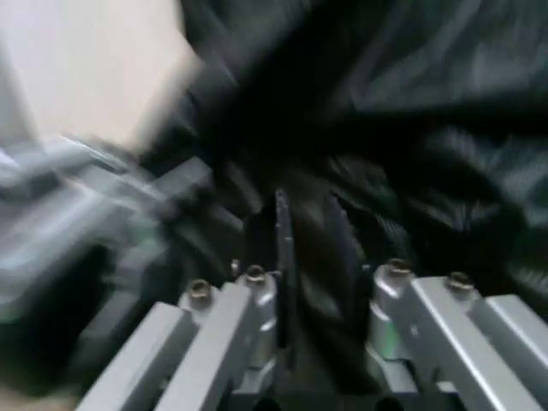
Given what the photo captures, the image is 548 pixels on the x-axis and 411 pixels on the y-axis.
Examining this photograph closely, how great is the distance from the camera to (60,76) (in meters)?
0.53

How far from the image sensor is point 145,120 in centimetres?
52.3

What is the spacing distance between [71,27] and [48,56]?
0.08 meters

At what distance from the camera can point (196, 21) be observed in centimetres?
41.0

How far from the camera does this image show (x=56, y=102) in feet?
1.83

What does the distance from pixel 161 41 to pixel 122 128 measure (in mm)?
169

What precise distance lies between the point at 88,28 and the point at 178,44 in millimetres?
171

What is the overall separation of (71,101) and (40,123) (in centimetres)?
10.7

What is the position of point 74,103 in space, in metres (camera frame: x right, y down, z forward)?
(-0.395, -0.156, 0.548)

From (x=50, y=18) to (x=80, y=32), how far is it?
0.06 meters

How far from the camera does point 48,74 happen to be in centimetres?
53.5

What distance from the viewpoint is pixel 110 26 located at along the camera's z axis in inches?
18.45

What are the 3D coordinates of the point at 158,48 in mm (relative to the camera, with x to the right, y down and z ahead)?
(-190, -201, 465)

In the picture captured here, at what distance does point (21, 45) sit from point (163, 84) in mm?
295

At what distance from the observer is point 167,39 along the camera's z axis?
17.93 inches

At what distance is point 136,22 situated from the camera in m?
0.46

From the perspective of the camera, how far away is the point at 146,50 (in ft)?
1.54

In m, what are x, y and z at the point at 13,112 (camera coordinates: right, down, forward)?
(-0.771, -0.212, 0.818)
